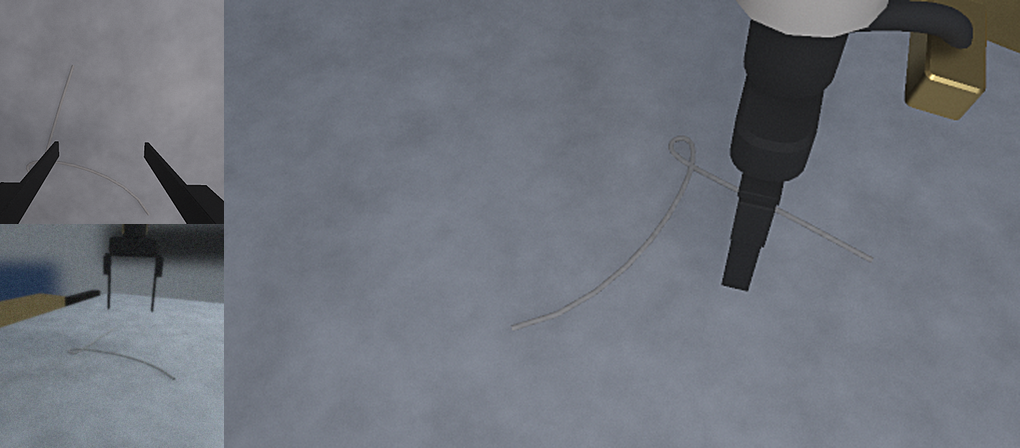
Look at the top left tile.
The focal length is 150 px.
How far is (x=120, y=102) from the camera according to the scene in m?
0.256

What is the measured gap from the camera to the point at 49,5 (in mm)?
225

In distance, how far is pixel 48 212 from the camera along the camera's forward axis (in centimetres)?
27.9

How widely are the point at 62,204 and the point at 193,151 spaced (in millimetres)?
255

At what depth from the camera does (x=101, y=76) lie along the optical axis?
247mm

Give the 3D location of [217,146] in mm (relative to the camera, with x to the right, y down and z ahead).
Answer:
(178, 59, 279)

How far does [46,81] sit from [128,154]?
18.6 cm

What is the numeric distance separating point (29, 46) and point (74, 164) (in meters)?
0.210

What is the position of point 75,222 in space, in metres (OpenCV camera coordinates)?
(-0.070, 0.212, 0.286)

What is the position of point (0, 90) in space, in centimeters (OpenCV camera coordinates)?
(-18.6, -3.6, 23.9)

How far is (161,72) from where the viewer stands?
0.253m

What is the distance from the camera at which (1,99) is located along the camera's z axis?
24.1cm

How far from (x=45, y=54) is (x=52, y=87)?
0.052m

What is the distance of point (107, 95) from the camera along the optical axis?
253mm

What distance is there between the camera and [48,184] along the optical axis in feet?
0.886

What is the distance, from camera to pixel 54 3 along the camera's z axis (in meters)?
0.226
